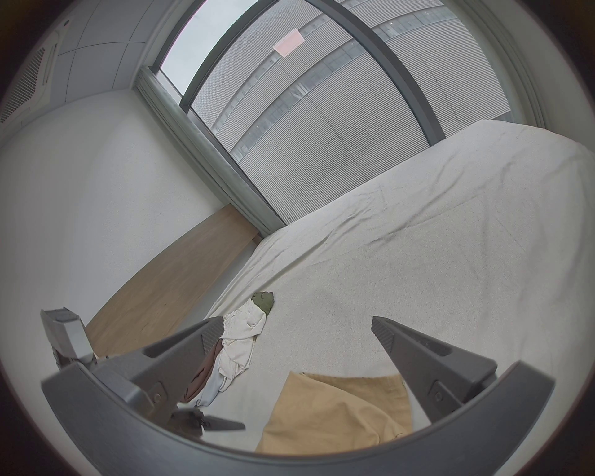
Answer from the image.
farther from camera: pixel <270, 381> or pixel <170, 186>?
Pixel <170, 186>
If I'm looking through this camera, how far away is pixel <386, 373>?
Roughly 0.174 m
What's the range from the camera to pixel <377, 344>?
Roughly 0.223 m
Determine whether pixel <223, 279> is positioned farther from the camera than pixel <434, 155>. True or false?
True
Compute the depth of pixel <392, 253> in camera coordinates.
Roughly 0.362 m
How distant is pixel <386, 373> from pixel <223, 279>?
Roughly 1.167 m
